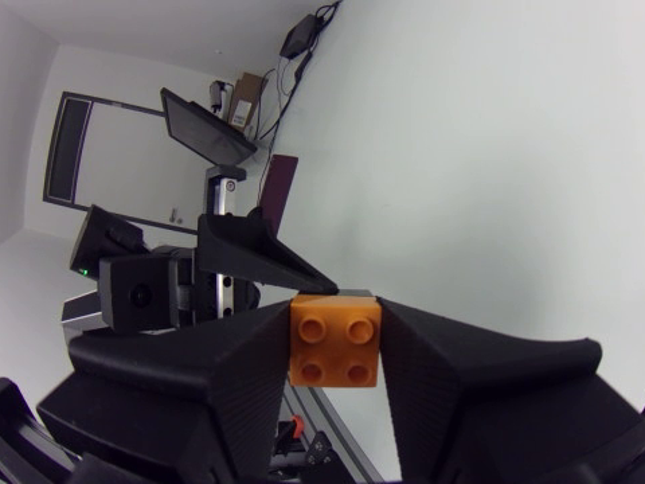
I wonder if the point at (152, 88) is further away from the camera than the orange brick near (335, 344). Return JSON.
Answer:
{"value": true}
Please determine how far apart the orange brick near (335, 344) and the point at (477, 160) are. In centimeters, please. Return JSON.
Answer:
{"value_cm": 26.6}
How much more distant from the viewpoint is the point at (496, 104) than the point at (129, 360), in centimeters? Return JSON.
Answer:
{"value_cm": 21.9}
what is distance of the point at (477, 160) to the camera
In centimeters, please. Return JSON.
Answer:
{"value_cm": 28.1}
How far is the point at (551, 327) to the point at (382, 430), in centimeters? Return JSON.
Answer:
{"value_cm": 24.7}
